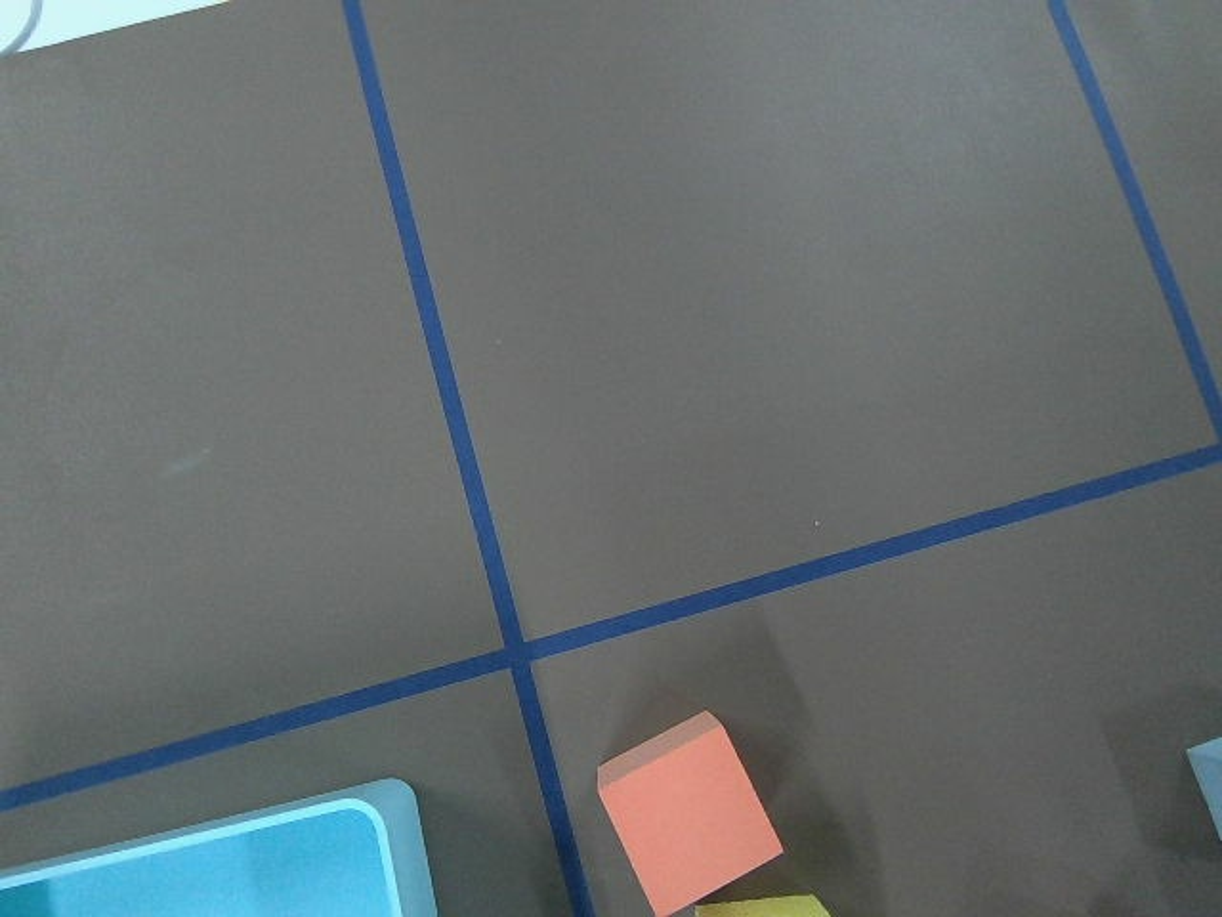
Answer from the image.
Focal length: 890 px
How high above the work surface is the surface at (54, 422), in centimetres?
0.0 cm
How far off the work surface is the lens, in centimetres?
46.8 cm
